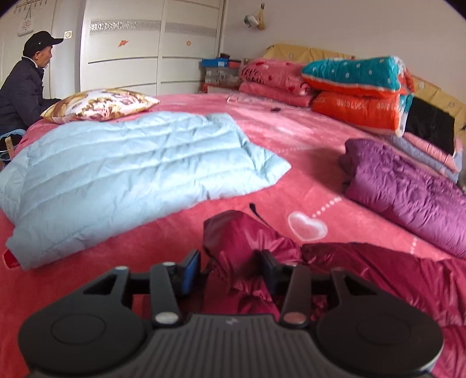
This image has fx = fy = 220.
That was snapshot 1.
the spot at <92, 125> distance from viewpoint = 26.7 cm
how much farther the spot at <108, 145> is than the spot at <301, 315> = 17.5 cm
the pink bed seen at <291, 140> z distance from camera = 57.9 cm
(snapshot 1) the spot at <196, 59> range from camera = 203.4 cm
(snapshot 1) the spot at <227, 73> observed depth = 190.9 cm
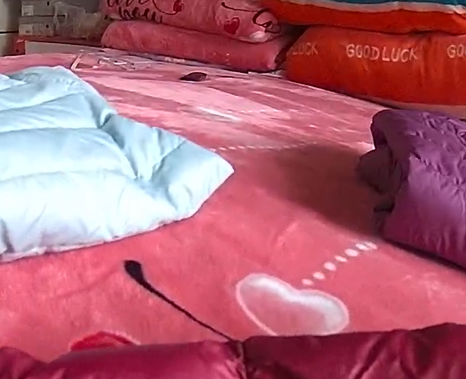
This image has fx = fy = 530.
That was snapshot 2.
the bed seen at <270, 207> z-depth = 36.4 cm
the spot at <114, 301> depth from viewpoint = 22.6 cm
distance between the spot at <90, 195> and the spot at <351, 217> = 20.8 cm
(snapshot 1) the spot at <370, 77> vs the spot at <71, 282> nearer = the spot at <71, 282>
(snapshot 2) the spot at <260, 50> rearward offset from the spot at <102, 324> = 119.3 cm
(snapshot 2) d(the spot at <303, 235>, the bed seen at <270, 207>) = 4.3 cm
